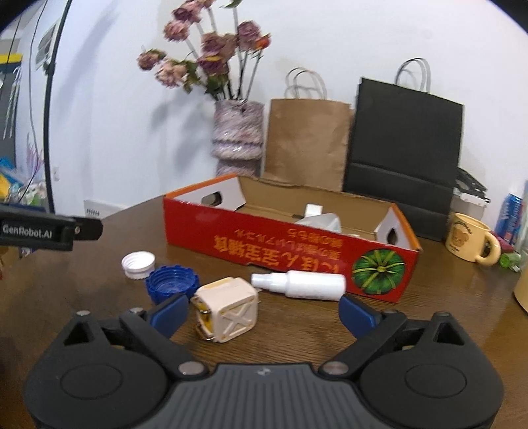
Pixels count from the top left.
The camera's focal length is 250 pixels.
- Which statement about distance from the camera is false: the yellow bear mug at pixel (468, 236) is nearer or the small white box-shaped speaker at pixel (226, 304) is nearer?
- The yellow bear mug is nearer.
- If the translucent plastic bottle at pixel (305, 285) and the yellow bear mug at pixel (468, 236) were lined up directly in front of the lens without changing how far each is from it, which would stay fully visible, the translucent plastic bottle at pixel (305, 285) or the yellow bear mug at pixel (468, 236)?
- The translucent plastic bottle.
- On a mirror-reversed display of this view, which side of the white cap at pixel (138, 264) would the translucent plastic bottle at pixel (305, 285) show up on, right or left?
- Left.
